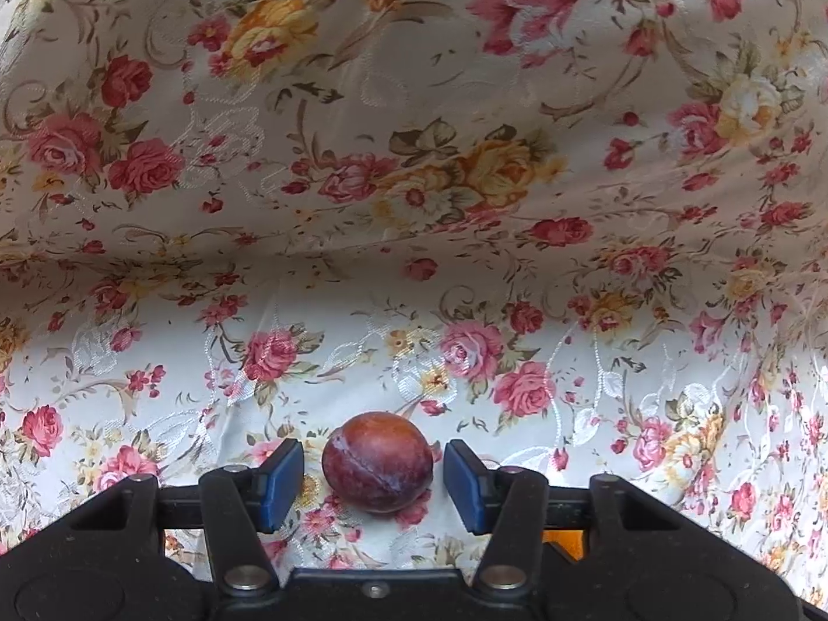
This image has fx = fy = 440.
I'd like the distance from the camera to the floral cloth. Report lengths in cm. 15.3 cm
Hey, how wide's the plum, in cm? 3.6 cm
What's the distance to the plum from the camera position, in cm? 14.1 cm
